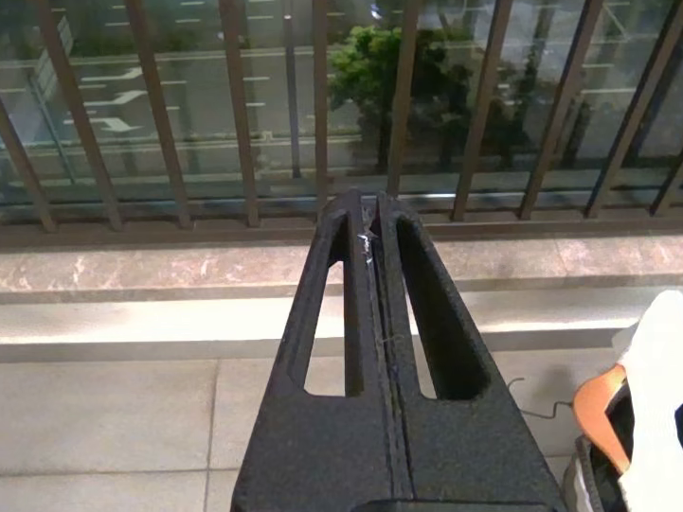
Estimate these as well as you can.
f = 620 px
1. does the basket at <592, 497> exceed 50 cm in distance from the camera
yes
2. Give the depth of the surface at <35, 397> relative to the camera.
~126.9 cm
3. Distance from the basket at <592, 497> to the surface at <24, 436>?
~104.7 cm
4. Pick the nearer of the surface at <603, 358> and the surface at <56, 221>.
the surface at <56, 221>
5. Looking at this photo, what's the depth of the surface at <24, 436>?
~122.3 cm
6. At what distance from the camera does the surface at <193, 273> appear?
~115.1 cm
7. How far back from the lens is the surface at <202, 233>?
~114.8 cm
